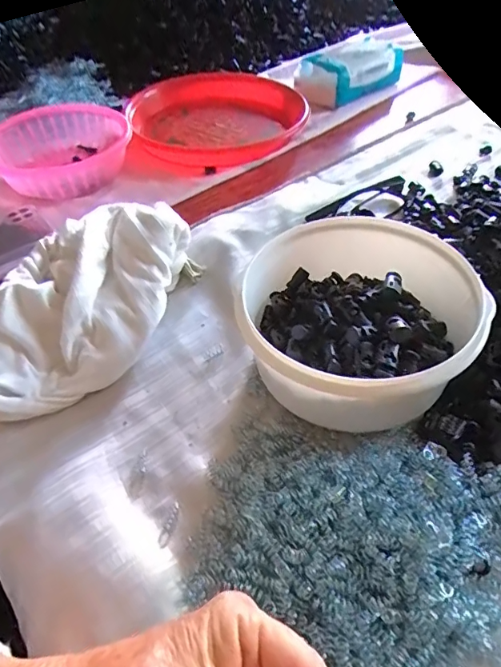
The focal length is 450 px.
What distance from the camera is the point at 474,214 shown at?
1.352 feet

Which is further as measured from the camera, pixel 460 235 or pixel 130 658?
pixel 460 235

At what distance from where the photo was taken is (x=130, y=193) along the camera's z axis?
646 millimetres

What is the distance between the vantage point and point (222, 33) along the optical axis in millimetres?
759

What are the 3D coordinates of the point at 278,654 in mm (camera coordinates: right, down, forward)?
(12, 131, 184)

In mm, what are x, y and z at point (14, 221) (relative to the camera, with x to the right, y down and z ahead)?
(-285, -135, 548)

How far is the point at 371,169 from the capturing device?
1.837 feet

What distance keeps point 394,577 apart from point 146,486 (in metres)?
0.163

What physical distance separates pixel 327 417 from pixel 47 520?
0.621 feet

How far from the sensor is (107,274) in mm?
384

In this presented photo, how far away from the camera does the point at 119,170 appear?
58.6 centimetres

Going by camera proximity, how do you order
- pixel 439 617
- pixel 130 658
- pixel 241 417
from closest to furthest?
pixel 130 658, pixel 439 617, pixel 241 417

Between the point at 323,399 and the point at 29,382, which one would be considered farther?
the point at 29,382

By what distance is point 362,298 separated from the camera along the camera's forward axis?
12.57 inches

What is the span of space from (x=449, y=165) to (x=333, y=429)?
42.4cm

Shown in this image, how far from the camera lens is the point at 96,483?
0.991 feet

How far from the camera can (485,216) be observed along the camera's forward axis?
16.00 inches

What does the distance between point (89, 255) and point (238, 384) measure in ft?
0.549

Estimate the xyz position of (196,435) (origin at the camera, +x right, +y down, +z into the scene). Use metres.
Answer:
(-0.040, 0.075, 0.332)

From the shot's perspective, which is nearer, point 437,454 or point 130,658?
point 130,658

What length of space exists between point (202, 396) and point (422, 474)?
16.5cm

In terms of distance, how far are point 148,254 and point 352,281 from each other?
172 millimetres

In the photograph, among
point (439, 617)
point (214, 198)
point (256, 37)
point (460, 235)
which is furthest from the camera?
point (256, 37)
